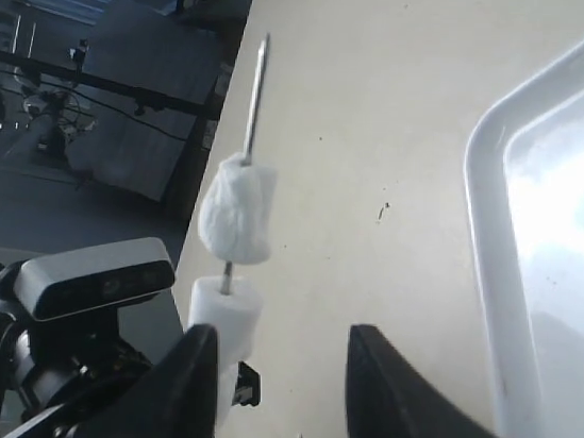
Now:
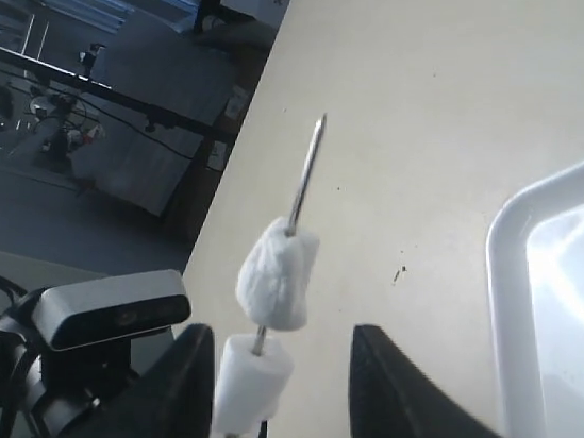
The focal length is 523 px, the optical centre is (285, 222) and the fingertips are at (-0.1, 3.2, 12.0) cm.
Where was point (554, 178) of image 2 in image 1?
[527, 83]
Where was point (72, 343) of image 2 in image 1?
[56, 313]
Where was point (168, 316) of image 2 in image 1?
[153, 283]
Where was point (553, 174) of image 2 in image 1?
[525, 81]
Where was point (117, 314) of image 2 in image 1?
[99, 282]
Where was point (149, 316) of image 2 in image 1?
[133, 283]
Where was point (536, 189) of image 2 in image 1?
[510, 99]
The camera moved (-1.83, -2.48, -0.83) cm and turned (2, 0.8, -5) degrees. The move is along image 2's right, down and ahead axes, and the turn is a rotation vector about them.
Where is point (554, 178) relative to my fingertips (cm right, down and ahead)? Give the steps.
Match in image 1: (527, 83)
Lens distortion: small
With the camera's turn undone = (527, 83) rotated by (-2, -0.8, 5) degrees = (527, 124)
Disparity in y = 124 - 178 = -54 px
Pixels from centre = 124 - 222 = -98 px
Depth = (focal length * move down - pixels from centre * move ahead) / disparity = (523 * (-2.48) - (-98) * (-0.83)) / (-54) = (-1297.04 - 81.34) / (-54) = -1378.38 / (-54) = 25.5 cm
Right of the camera ~ 12.9 cm
Down from the camera ~ -2.1 cm
Offset = (right, down, depth) - fingertips = (12.9, -2.1, 25.5) - (-0.1, 3.2, 12.0) = (13.0, -5.3, 13.5) cm
Would closing now pinch that exact spot? no
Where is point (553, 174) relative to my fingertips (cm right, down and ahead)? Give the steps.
Match in image 1: (525, 81)
Lens distortion: small
With the camera's turn undone = (525, 81) rotated by (-2, -0.8, 5) degrees = (525, 122)
Disparity in y = 122 - 174 = -52 px
Pixels from centre = 122 - 222 = -100 px
Depth = (focal length * move down - pixels from centre * move ahead) / disparity = (523 * (-2.48) - (-100) * (-0.83)) / (-52) = (-1297.04 - 83) / (-52) = -1380.04 / (-52) = 26.5 cm
Right of the camera ~ 13.4 cm
Down from the camera ~ -2.4 cm
Offset = (right, down, depth) - fingertips = (13.4, -2.4, 26.5) - (-0.1, 3.2, 12.0) = (13.5, -5.6, 14.5) cm
Would closing now pinch that exact spot? no
